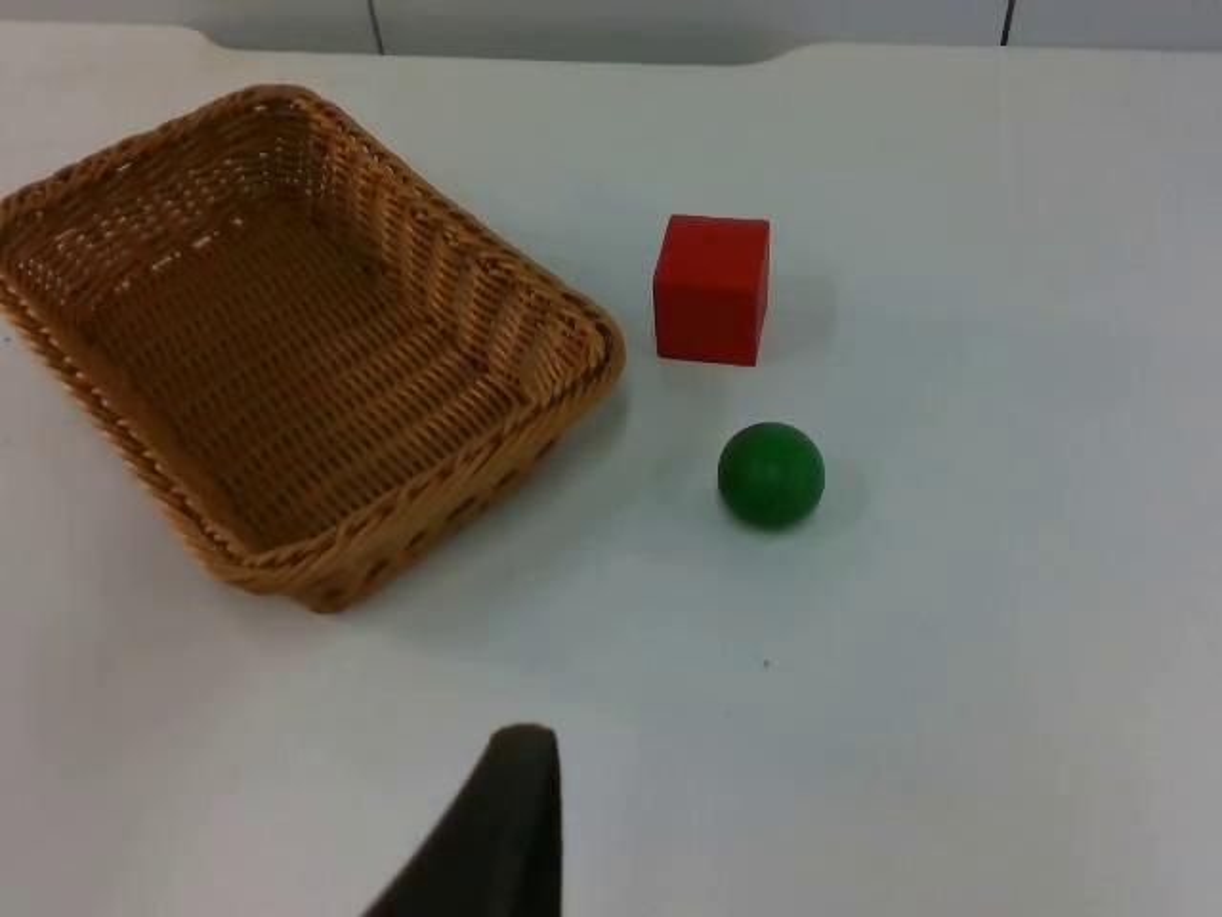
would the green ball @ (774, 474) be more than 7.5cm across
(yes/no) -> no
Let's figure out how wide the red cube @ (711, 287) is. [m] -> approximately 0.049m
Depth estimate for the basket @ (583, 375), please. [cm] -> approximately 46.2cm
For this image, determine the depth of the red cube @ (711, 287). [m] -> approximately 0.507m
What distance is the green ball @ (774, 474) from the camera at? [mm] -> approximately 455mm
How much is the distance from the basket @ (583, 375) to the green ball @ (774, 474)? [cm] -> approximately 8.5cm
